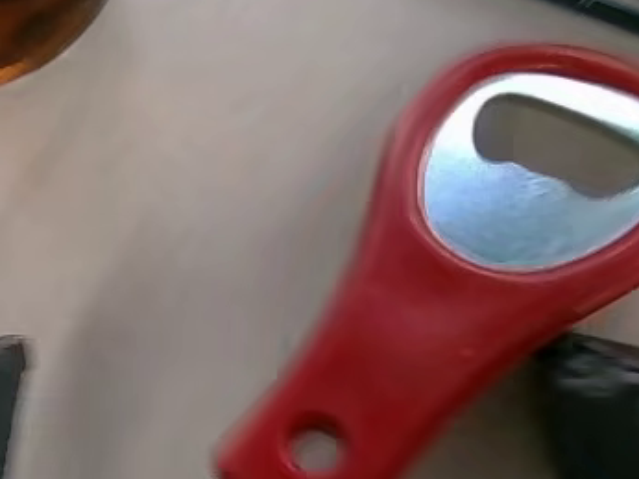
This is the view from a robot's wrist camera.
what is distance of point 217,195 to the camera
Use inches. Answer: It's 4.8 in away.
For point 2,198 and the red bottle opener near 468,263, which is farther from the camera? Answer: My answer is point 2,198.
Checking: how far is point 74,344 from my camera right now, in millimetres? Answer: Somewhere near 112 mm.
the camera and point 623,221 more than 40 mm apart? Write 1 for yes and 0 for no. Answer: 1
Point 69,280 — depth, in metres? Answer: The camera is 0.118 m from point 69,280.
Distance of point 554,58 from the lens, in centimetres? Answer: That's 11.0 cm.
